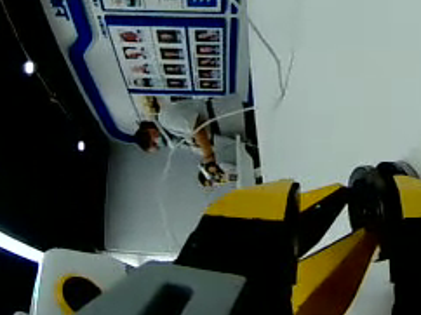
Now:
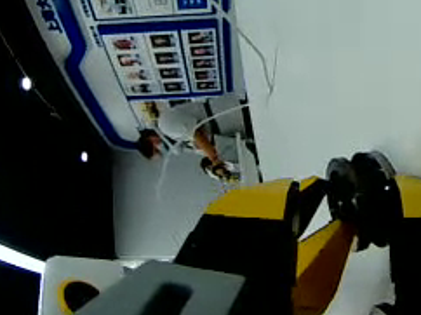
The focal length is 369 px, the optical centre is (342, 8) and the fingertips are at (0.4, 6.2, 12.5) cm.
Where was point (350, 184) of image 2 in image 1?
[375, 192]
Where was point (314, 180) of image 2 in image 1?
[336, 187]
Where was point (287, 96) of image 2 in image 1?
[302, 100]
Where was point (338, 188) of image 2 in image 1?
[362, 196]
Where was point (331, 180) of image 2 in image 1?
[355, 187]
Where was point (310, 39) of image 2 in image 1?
[334, 42]
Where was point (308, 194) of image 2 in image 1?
[329, 201]
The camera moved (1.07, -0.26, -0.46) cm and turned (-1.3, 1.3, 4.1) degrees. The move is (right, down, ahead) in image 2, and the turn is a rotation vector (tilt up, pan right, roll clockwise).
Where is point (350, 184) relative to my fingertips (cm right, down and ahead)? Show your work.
In image 1: (375, 192)
Lens distortion: too large to triangulate
Depth by eye ≈ 12.3 cm
Right of the camera ≈ 0.3 cm
Down from the camera ≈ 6.4 cm
Offset = (right, down, depth) − fingertips = (0.3, 6.4, 12.3) − (0.4, 6.2, 12.5) = (-0.1, 0.2, -0.2) cm
Between the fingers? yes
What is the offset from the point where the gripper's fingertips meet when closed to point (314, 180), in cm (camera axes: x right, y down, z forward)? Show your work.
In image 1: (336, 187)
Lens distortion: too large to triangulate
Depth by eye ≈ 14.0 cm
Right of the camera ≈ -1.2 cm
Down from the camera ≈ 7.1 cm
Offset = (right, down, depth) − fingertips = (-1.2, 7.1, 14.0) − (0.4, 6.2, 12.5) = (-1.6, 0.9, 1.5) cm
Between the fingers? maybe
